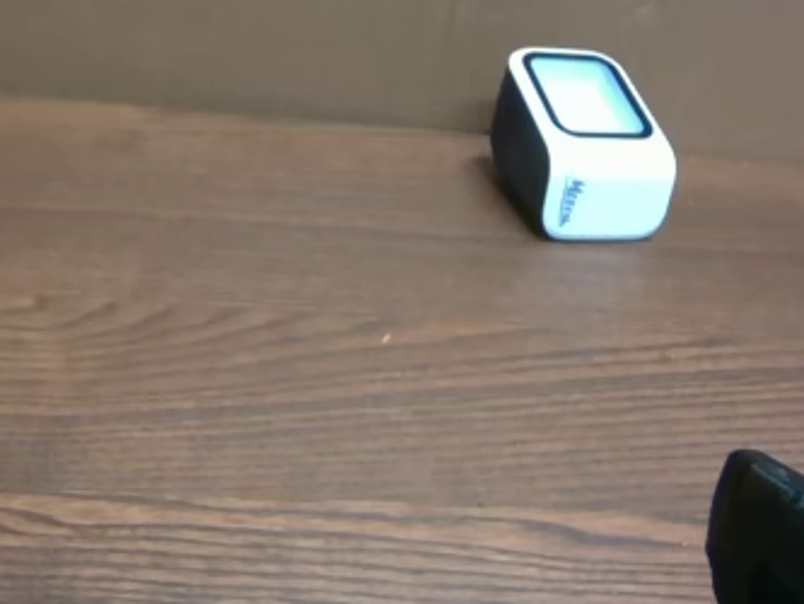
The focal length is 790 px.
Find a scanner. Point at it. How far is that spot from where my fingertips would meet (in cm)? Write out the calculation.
Where the fingertips would meet: pixel (279, 495), depth ≈ 9.5 cm
Scanner: pixel (585, 146), depth ≈ 48.2 cm
Forward = object depth - fingertip depth = 48.2 - 9.5 = 38.7 cm
Right of the fingertips ≈ 18.4 cm
Down from the fingertips ≈ -7.8 cm
Distance = √(forward² + right² + down²) = √(38.7² + 18.4² + (-7.8)²) = 43.6 cm
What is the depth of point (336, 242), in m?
0.47
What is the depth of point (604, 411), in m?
0.37
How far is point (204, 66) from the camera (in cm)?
61.7
